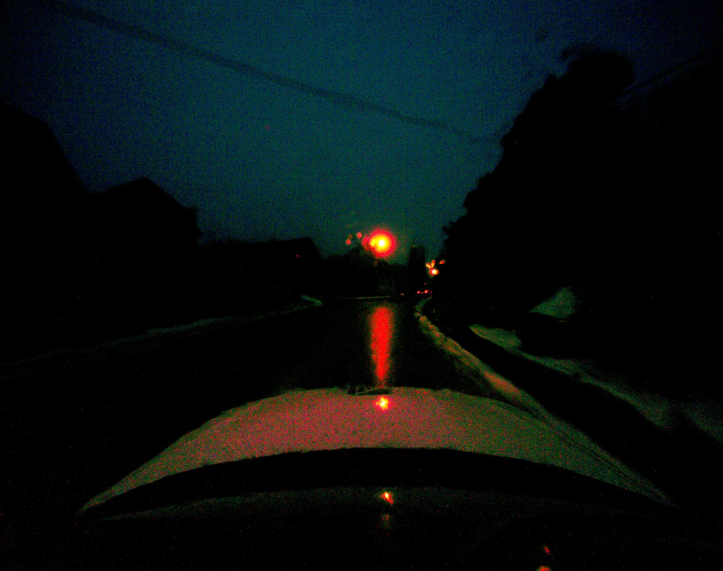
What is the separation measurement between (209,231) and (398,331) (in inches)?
393

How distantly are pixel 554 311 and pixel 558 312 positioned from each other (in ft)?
0.36

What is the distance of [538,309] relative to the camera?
6285mm

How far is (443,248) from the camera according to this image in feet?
40.2

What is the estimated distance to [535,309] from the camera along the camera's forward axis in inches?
251

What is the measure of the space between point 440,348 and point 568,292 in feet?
9.59

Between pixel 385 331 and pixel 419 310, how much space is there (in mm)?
7987

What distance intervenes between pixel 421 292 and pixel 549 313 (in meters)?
41.7

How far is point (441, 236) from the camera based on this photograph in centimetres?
1105

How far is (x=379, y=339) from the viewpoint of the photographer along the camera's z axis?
7.83 meters

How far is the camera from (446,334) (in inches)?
319

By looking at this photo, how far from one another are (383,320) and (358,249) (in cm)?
4114

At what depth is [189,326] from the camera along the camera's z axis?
963cm

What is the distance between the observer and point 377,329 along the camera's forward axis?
9736 mm

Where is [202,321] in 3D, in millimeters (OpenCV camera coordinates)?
(-6457, 1470, 10653)

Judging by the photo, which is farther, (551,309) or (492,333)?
(492,333)

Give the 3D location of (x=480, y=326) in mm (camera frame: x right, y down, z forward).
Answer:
(3925, 1455, 9356)

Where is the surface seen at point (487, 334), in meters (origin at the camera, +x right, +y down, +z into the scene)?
(3.70, 1.53, 8.25)

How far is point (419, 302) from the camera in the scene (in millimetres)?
26676
